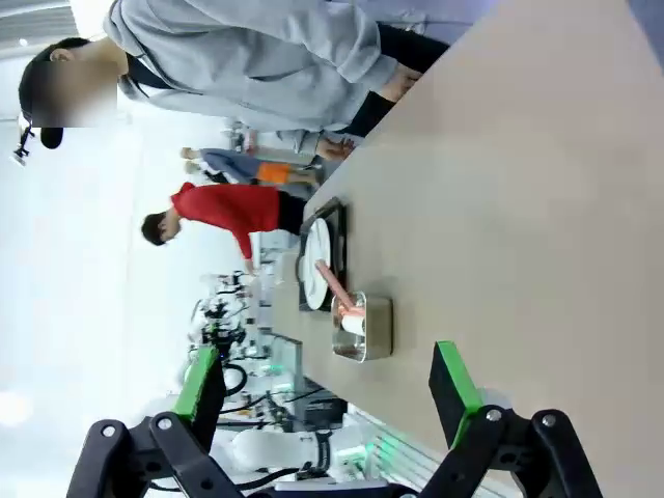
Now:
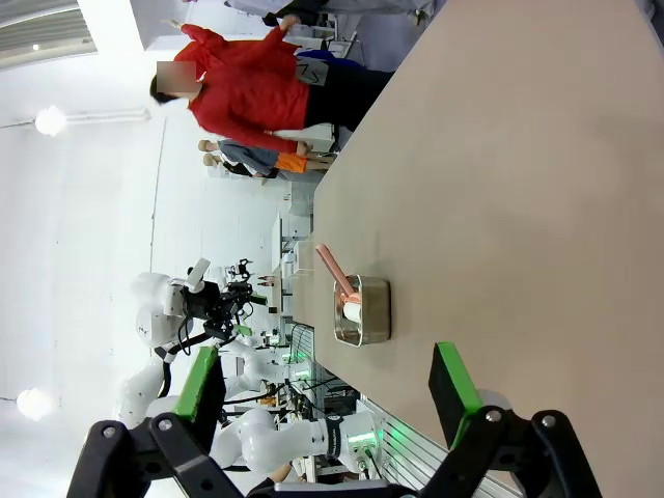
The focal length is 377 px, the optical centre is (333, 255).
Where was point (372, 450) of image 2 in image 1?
[362, 463]
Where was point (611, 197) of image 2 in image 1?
[623, 230]
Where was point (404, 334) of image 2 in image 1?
[406, 350]
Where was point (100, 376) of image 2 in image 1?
[74, 382]
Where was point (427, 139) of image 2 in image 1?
[437, 163]
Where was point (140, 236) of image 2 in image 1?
[118, 241]
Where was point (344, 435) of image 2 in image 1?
[334, 448]
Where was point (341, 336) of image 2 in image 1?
[339, 351]
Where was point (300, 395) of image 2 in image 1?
[279, 407]
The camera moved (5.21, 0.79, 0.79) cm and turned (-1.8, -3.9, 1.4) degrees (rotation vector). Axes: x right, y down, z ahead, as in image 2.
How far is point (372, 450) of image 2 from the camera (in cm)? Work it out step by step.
Same point in image 1: (362, 463)
Lens distortion: too large to triangulate
Depth ≈ 98.1 cm
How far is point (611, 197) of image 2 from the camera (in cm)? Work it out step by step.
Same point in image 1: (623, 230)
Lens distortion: too large to triangulate
Depth ≈ 21.8 cm
